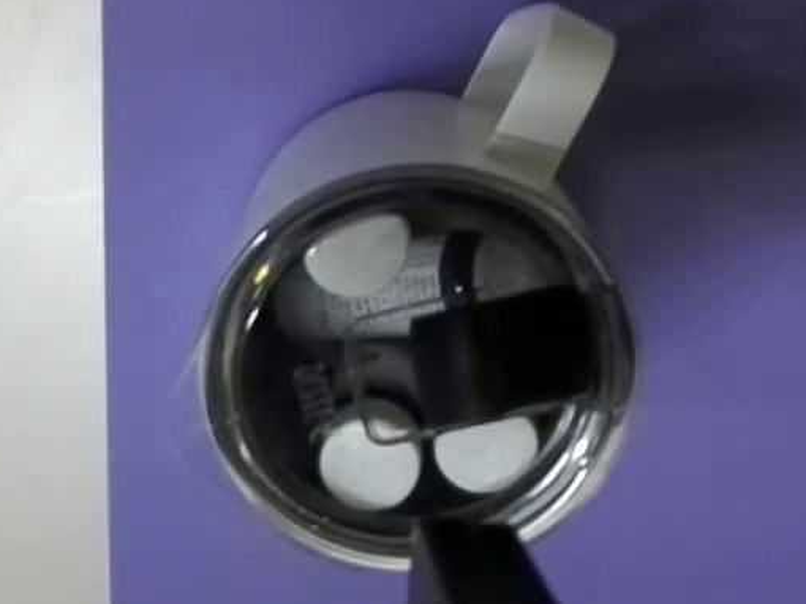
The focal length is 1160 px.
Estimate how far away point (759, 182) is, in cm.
30.1
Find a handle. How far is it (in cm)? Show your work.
Pixel: (547, 56)
Edge pixels: (496, 158), (572, 12)
Apparent size = sqrt((572 - 496)**2 + (158 - 12)**2) = 165 px
Real size ~ 3.0 cm
Distance from the camera = focal length * real size / apparent size = 1160 * 3.0 / 165 = 21.1 cm
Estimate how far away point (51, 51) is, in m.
0.302
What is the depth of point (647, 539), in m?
0.351
